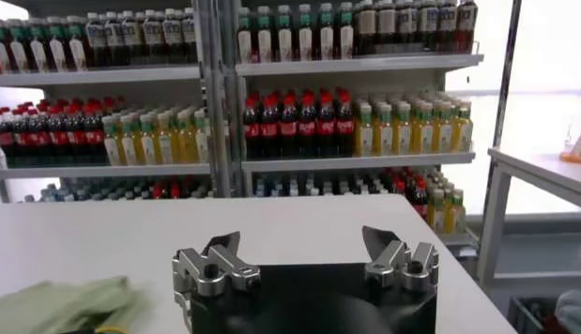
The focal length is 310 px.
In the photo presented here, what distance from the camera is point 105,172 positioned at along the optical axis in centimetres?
120.9

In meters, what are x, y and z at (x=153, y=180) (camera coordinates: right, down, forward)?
(-0.634, 0.063, 1.445)

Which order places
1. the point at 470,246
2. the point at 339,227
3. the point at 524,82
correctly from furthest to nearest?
the point at 524,82, the point at 470,246, the point at 339,227

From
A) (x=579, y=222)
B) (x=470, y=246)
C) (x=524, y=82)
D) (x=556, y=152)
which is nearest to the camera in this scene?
(x=556, y=152)

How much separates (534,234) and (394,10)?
6.177 feet

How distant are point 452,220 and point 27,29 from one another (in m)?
1.75

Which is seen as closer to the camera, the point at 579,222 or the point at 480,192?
the point at 480,192

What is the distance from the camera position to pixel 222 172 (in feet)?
3.63

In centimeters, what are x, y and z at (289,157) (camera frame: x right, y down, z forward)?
(-0.3, -3.7, 119.8)

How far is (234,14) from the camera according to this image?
3.565 ft

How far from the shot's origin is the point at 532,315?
105.4 centimetres

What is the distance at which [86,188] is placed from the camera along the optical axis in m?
1.39

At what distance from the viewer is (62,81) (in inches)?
44.85

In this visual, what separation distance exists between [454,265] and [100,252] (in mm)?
538

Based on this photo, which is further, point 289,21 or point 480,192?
point 480,192

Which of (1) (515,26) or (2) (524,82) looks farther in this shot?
(2) (524,82)

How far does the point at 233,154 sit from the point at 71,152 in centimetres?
65.8

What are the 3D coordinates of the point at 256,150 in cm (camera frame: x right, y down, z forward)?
(-12.9, -6.2, 119.8)

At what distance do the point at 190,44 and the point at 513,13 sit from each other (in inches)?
42.23

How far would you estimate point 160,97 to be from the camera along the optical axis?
4.740 feet

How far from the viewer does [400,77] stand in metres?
1.40

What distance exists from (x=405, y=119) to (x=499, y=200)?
0.41 m

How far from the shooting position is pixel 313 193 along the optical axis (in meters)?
1.20
